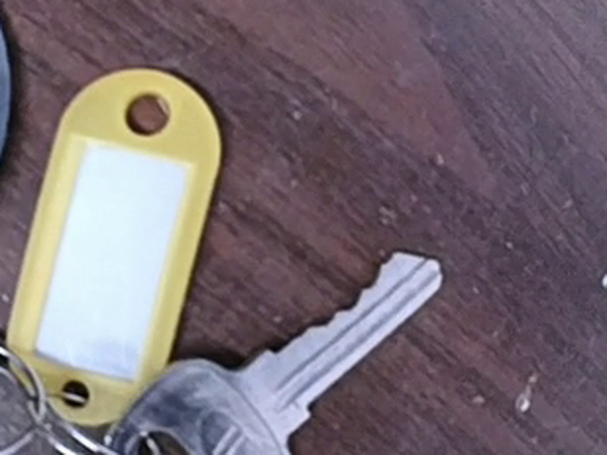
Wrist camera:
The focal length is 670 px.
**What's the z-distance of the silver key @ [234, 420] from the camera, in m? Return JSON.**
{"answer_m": 0.090}

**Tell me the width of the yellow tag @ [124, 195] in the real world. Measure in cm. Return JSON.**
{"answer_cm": 2.2}

